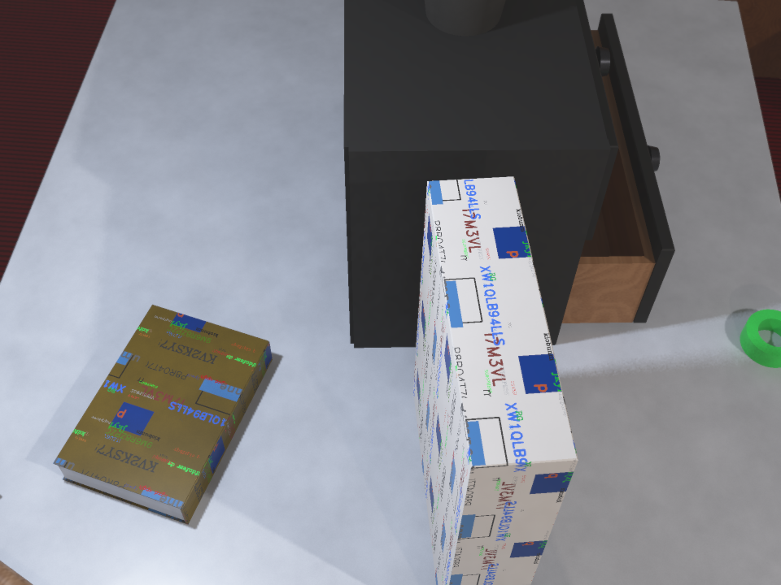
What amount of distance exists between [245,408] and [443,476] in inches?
9.99

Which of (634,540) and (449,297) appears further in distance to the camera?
(634,540)

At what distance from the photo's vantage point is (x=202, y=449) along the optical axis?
796 mm

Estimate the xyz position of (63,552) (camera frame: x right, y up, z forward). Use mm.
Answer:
(-265, -211, 774)

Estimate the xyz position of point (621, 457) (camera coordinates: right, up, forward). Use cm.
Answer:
(20.1, -14.4, 83.2)

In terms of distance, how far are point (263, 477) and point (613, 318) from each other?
35.4cm

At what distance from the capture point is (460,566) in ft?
2.101

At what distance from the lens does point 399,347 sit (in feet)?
2.943

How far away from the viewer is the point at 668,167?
104.2 cm

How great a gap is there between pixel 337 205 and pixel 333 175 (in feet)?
0.138

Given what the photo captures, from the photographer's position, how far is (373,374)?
2.883 ft

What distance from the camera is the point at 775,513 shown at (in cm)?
80.4

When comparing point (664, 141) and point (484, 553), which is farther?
point (664, 141)

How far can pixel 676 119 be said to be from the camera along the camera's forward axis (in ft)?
3.568

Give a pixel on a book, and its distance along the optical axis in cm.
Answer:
(166, 413), 81.6 cm

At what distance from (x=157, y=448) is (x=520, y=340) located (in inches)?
14.46

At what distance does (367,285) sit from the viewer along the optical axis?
81.8 centimetres

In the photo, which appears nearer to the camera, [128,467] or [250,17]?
[128,467]
